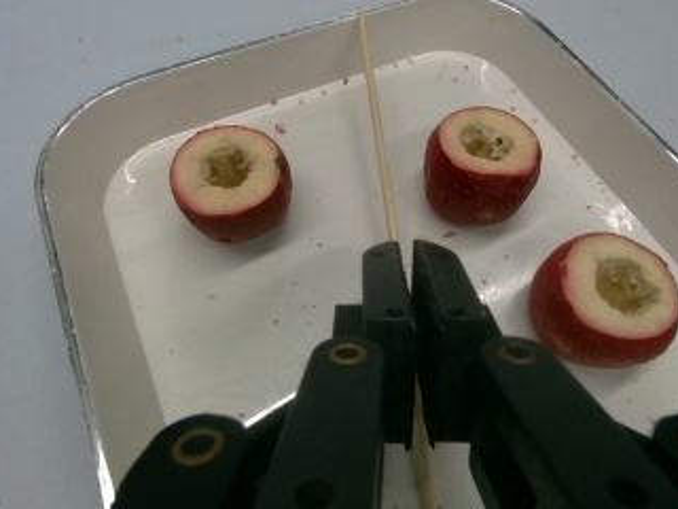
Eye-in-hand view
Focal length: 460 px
1. Is the separation between pixel (198, 350) and the camera under 4.9 centimetres? Return a boolean.
False
2. What's the depth of the skewer at (380, 145) in this frame? Give it in cm. Answer in a sentence.
The skewer at (380, 145) sits about 13.3 centimetres away.
3. Less than 5.2 centimetres from the camera: is that where pixel (314, 312) is? Return a boolean.
False
4. How far is pixel (265, 336) to pixel (498, 467)? Give it in cm. Answer in a sentence.
That's roughly 6.2 centimetres.
5. Determine the distance from pixel (598, 334) to the skewer at (380, 145). Give it in cm. Tell me briefly.
Approximately 7.6 centimetres.
6. ok so pixel (255, 274) and pixel (598, 334), which one is further away from the camera in this shot
Answer in a sentence.
The more distant is pixel (255, 274).
